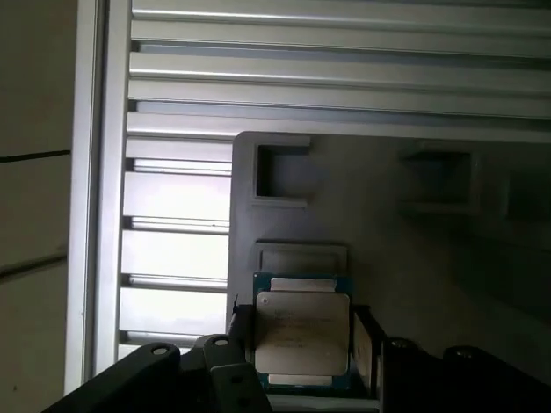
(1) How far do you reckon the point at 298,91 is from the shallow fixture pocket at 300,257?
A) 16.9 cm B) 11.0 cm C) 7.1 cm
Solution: B) 11.0 cm
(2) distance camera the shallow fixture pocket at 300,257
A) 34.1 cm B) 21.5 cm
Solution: B) 21.5 cm
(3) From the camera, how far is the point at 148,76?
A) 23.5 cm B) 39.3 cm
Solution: A) 23.5 cm
